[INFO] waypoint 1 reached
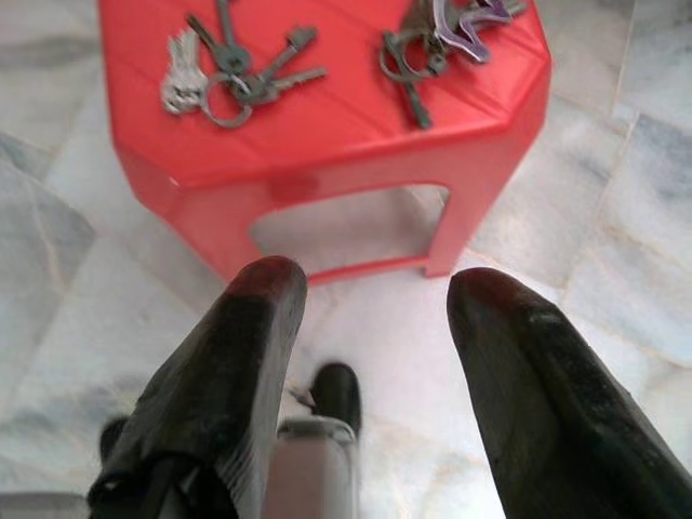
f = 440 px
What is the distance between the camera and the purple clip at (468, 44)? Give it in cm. 24.1
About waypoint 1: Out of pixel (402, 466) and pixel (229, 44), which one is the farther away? pixel (402, 466)
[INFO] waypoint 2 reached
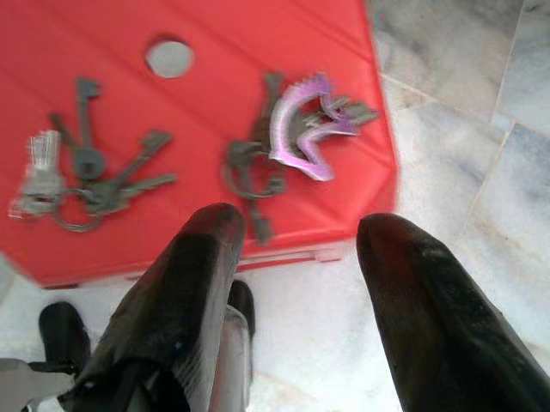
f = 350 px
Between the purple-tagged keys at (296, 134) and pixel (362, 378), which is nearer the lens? purple-tagged keys at (296, 134)
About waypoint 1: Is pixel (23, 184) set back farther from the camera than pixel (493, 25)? Yep.
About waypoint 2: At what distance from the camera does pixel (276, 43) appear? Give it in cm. 22.0
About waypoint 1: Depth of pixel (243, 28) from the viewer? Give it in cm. 25.7
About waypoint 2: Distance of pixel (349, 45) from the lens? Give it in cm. 21.8
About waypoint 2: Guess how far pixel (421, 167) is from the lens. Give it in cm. 65.2
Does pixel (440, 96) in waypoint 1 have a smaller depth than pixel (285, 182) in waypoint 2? Nope.
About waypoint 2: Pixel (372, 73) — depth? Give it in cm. 21.6
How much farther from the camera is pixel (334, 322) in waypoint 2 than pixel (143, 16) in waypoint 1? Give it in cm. 35.5
